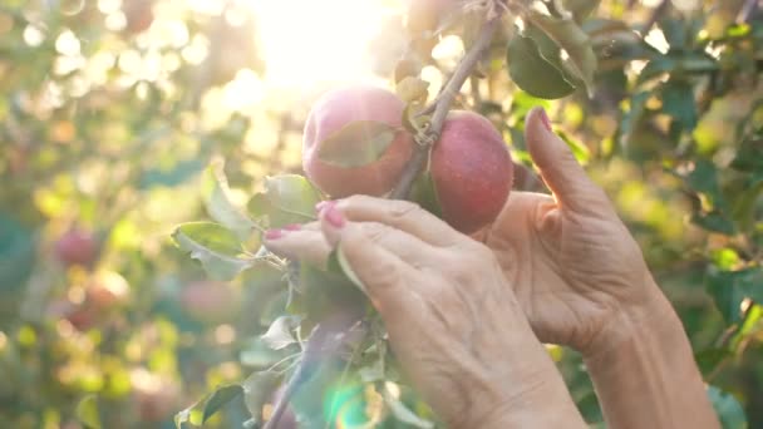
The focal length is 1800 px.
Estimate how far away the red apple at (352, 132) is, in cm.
96.8
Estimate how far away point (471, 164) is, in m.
0.971
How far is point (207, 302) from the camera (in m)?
2.092
